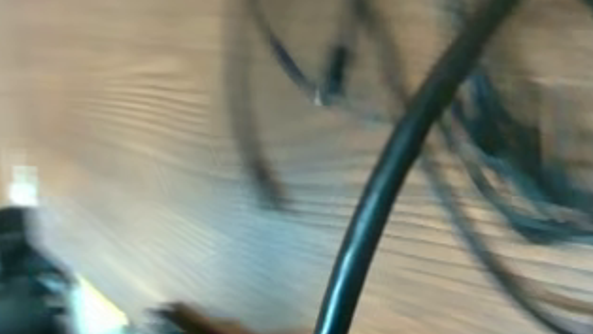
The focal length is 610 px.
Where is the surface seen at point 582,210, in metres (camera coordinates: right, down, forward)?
(0.106, 0.016, 0.221)

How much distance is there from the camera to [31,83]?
74.0 cm

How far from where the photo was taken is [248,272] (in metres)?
0.417

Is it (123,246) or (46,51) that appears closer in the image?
(123,246)

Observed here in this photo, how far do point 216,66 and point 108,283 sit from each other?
13.19 inches

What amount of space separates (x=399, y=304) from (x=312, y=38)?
145 millimetres

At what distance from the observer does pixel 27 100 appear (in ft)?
2.513

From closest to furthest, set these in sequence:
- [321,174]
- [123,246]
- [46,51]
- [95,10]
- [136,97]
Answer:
[321,174], [136,97], [95,10], [123,246], [46,51]

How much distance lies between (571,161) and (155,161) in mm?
355

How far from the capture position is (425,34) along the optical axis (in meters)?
0.266

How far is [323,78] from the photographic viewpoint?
12.71 inches

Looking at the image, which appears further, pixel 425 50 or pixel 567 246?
pixel 425 50

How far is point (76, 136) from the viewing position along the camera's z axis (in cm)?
64.3

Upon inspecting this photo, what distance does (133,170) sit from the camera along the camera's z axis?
542mm

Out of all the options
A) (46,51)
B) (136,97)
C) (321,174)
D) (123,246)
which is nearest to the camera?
(321,174)

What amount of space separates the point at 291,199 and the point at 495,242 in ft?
0.461

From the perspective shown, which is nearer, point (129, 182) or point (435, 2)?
point (435, 2)

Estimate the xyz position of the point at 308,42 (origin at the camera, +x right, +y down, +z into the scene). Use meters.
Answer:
(0.007, -0.066, 0.328)

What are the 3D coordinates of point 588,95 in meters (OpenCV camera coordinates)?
(0.104, -0.025, 0.212)

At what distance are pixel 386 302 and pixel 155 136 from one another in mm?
259

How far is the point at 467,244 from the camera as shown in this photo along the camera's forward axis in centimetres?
26.6

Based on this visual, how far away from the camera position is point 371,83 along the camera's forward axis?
0.973 feet

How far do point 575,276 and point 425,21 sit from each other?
0.122 m
